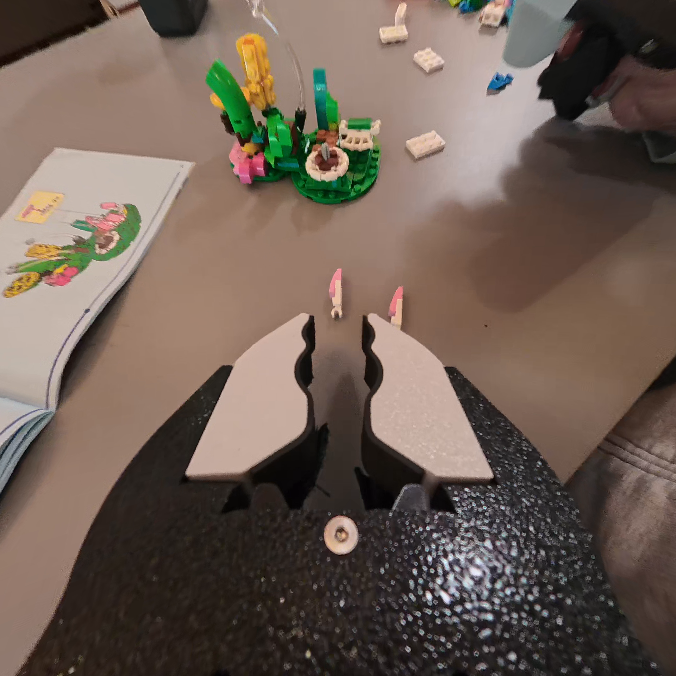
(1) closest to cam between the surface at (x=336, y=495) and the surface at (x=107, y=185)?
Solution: The surface at (x=336, y=495)
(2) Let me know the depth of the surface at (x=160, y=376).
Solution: About 16.0 cm
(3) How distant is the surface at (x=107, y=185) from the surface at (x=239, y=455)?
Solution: About 26.2 cm
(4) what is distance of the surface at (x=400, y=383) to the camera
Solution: About 8.7 cm
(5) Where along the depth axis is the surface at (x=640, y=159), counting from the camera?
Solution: About 19.7 cm
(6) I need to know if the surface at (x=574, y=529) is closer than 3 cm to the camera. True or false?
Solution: False
